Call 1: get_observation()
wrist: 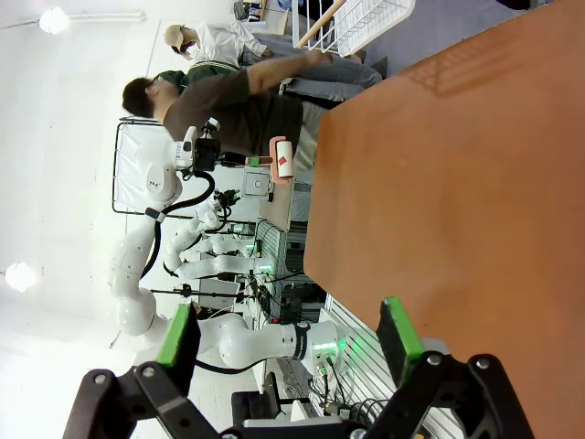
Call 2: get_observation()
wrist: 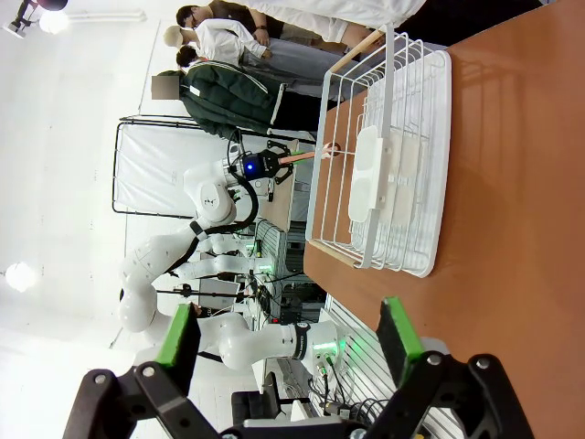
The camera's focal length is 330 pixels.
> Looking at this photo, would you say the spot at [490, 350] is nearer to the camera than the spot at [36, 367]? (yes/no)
Yes
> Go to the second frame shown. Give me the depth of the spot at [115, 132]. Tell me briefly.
Close to 2.78m.
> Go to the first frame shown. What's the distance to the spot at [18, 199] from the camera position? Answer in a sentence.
It's 2.58m away.
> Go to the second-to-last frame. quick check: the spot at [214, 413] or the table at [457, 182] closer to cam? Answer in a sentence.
The closer one is the table at [457, 182].
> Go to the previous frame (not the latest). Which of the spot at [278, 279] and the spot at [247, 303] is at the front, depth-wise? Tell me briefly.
The spot at [278, 279], I think.
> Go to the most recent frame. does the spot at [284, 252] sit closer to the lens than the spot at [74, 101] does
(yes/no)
Yes
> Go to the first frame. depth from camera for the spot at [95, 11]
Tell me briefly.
2.52m, roughly.
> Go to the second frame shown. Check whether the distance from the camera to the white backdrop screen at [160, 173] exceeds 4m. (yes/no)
No
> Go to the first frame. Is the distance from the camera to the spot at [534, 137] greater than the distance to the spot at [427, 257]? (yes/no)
No
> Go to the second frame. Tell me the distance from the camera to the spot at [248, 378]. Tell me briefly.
Depth: 3.00m.
